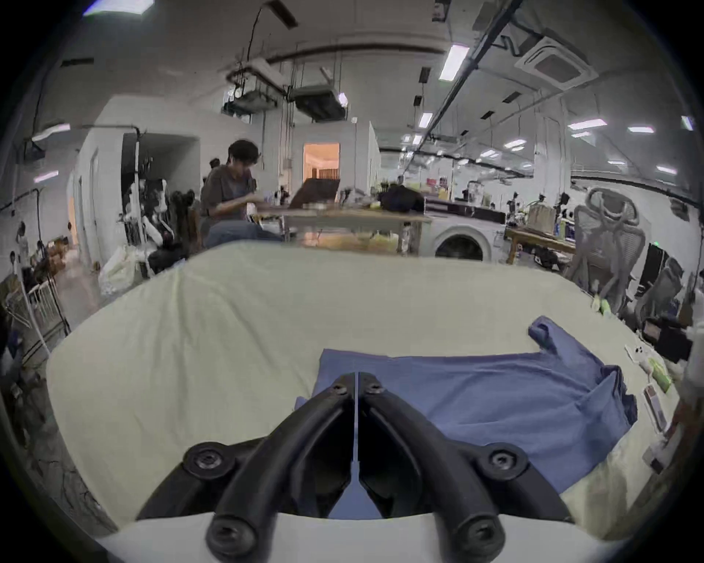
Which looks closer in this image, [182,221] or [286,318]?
[286,318]

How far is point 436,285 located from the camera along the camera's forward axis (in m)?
0.622

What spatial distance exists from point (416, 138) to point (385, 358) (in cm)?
801.5

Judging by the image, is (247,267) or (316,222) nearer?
(247,267)

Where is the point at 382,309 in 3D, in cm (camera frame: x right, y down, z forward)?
(7.0, 6.2, 47.7)

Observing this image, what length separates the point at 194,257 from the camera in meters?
0.747

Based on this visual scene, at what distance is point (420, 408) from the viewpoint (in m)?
0.240

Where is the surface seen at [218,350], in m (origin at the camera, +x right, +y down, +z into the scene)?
(-0.237, 0.122, 0.308)

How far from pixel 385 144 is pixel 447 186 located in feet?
20.693

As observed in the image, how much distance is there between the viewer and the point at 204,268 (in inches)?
25.43

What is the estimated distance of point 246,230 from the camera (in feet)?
3.691

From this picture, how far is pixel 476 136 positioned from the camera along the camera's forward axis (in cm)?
560.8

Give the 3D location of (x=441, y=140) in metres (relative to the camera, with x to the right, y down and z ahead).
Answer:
(3.193, -5.095, 5.921)

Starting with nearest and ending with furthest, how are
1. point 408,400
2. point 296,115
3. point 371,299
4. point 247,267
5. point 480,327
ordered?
point 408,400 → point 480,327 → point 371,299 → point 247,267 → point 296,115

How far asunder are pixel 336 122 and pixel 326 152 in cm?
97.8

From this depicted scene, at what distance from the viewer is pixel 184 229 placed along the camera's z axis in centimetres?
331.0

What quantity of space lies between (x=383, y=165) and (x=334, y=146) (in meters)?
2.128

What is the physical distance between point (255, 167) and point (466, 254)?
586.3cm

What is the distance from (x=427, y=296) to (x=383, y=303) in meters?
0.137

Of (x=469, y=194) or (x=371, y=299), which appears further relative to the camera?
(x=469, y=194)

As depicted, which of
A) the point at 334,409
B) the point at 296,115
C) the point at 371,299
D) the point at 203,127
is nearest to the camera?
the point at 334,409

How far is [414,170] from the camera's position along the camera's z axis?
21.302 feet

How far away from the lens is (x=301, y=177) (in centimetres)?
547.8
